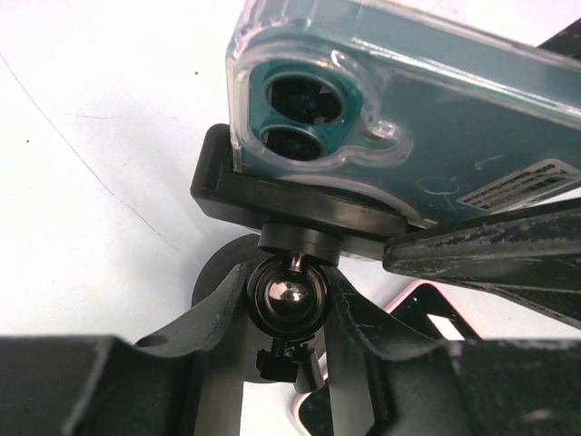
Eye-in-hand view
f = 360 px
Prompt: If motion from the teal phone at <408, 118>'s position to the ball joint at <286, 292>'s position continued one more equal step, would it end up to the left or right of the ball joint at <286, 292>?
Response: left

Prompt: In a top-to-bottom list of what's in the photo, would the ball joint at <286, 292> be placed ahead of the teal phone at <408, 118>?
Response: no

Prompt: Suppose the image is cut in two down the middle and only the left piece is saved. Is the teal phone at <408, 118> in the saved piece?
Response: no

